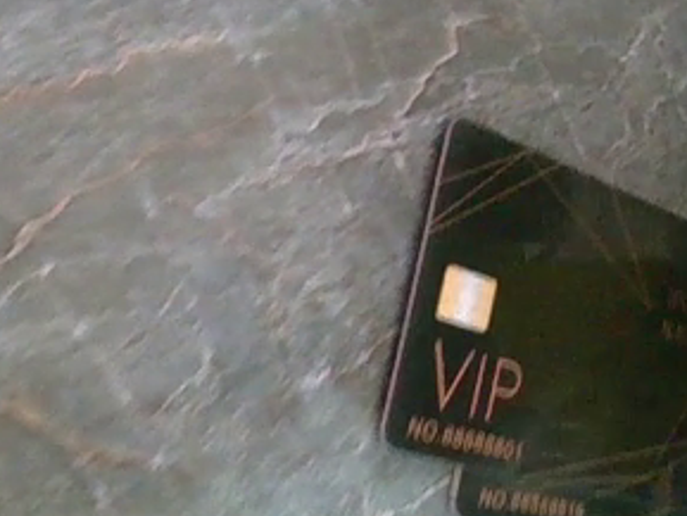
1. quick check: the spot at pixel (250,196) or the spot at pixel (471,17) closer to cam? Tell me briefly.
The spot at pixel (250,196), I think.
2. i need the depth for the spot at pixel (364,103)
No need to be exact. Answer in a sentence.
The camera is 6 inches from the spot at pixel (364,103).
3. In three-dimensional space, how far apart are the spot at pixel (91,272) and the spot at pixel (638,410)? No need to be exact. Tell me briefly.
Straight line: 4 inches.
4. How far from the camera would you say the spot at pixel (452,348) is? No need to be exact. Tell me briefly.
Approximately 6 inches.
5. Can you tell me which is farther away, the spot at pixel (483,146) or the spot at pixel (91,272)? Answer in a sentence.
The more distant is the spot at pixel (483,146).
6. Can you estimate how far the spot at pixel (364,103) is from the spot at pixel (250,196)? No need to be exact. Tell me briefly.
Around 1 inch, point to point.
7. Measure how far the spot at pixel (452,348) and the spot at pixel (471,17) are from each other. No need to be exact. Tell me briefly.
Roughly 2 inches.
